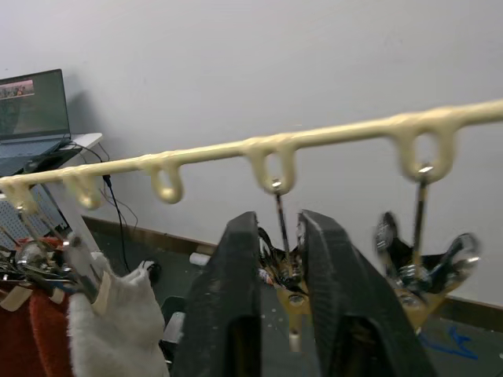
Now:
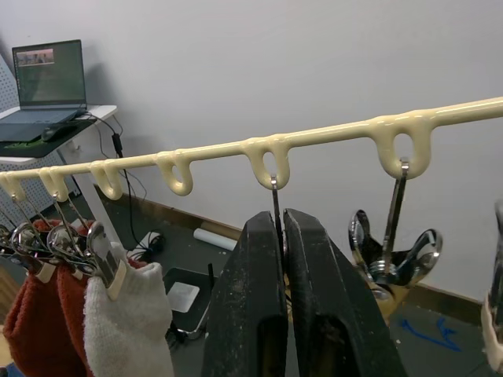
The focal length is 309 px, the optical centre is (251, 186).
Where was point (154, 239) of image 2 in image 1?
[148, 268]
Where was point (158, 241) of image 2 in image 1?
[153, 270]
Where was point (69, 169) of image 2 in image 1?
moved
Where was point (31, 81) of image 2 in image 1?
[11, 114]
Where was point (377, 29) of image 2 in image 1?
[362, 38]
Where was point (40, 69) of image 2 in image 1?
[20, 101]
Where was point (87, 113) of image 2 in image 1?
[72, 143]
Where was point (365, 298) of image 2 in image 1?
on the gripper
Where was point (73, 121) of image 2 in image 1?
[57, 152]
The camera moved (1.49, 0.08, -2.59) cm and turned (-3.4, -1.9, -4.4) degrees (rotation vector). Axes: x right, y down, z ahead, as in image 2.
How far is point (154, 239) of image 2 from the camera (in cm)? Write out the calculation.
In image 1: (148, 268)
Lens distortion: small
With the camera's turn undone = (148, 268) rotated by (3.4, 1.9, 4.4) degrees = (155, 240)
Shift in x = 155 - 154 = 1 px, too small to triangulate
Estimated depth ≈ 116.8 cm
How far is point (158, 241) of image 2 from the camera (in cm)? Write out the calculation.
In image 1: (153, 270)
Lens distortion: small
With the camera's turn undone = (153, 270) rotated by (3.4, 1.9, 4.4) degrees = (160, 243)
Shift in x = 160 - 158 = 2 px, too small to triangulate
Estimated depth ≈ 117.5 cm
